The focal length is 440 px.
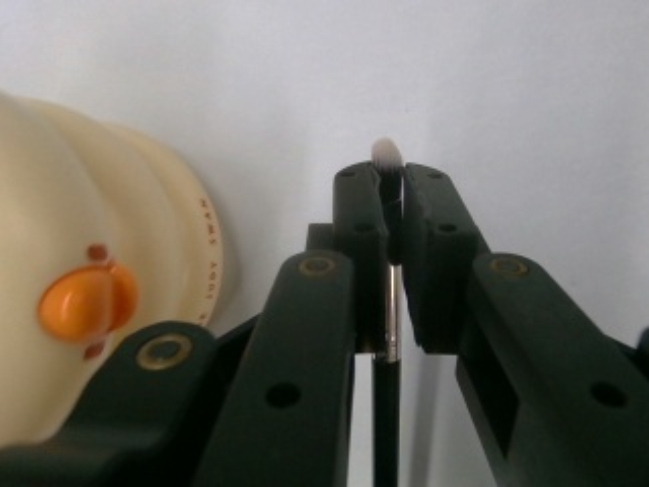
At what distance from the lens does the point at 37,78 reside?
0.658ft

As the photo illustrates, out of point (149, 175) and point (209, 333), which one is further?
point (149, 175)

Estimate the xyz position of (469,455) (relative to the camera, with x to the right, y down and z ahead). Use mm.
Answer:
(59, 85, 172)

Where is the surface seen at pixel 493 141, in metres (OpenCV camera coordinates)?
(0.066, -0.040, 0.166)

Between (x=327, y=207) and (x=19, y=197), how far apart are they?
0.341 ft

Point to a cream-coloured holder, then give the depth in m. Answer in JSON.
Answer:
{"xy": [25, 295], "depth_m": 0.096}

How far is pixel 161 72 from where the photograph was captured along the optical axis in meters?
0.190

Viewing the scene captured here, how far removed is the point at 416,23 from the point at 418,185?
10.3 centimetres

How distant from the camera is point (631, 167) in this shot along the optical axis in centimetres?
15.7

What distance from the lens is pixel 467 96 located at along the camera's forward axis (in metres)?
0.167

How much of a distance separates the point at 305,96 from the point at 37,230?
0.111 meters

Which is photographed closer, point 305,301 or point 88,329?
point 305,301

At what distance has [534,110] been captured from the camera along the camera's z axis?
163mm

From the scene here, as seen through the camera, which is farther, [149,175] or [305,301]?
[149,175]

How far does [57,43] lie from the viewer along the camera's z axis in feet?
0.651

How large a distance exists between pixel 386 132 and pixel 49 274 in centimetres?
12.3

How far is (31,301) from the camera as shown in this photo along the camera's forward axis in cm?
9.6

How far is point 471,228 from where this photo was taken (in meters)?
0.082
